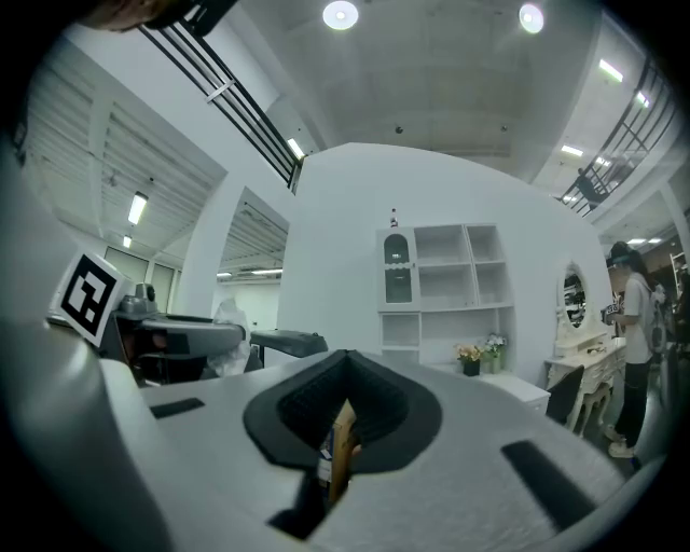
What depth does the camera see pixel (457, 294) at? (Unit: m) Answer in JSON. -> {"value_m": 1.20}
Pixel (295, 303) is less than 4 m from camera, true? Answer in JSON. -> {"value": true}
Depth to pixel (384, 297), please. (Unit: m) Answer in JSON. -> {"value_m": 1.15}
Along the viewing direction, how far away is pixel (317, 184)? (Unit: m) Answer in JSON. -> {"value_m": 2.06}
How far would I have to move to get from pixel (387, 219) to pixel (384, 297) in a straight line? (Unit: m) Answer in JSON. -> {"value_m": 0.84}
